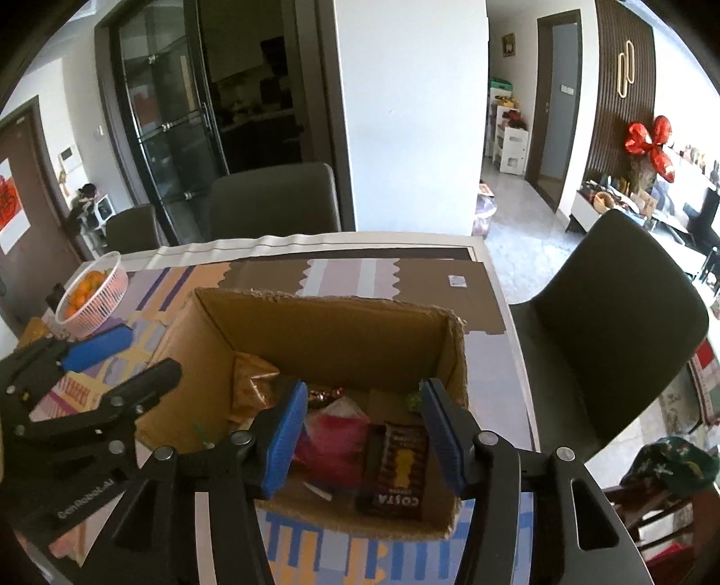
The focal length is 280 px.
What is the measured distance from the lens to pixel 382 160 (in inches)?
42.52

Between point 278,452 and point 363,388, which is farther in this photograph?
point 363,388

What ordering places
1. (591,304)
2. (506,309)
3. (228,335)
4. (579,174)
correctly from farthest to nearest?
(579,174), (591,304), (506,309), (228,335)

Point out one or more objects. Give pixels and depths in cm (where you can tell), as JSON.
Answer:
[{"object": "counter", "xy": [450, 288], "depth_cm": 40.9}, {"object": "box", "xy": [315, 324], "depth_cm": 21.6}, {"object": "brown Costa packet", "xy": [401, 473], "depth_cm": 21.4}, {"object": "fruit basket", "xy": [92, 293]}]

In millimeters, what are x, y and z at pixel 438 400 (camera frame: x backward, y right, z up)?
(-96, 27, -33)

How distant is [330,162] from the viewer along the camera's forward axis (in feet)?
4.078

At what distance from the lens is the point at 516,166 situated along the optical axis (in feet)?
8.490

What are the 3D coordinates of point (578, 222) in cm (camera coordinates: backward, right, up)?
(-163.0, 168.8, 69.0)

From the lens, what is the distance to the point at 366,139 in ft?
3.321

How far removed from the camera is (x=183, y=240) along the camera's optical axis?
1.682m

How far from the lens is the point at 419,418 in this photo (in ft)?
0.856

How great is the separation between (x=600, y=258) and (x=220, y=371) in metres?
0.690

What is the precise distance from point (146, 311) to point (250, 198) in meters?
0.368

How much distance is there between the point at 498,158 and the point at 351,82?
8.822 ft

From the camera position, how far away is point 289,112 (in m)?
2.424

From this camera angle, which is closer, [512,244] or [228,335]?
[228,335]

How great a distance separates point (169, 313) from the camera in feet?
1.366

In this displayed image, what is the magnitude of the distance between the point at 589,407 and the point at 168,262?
1.020 m
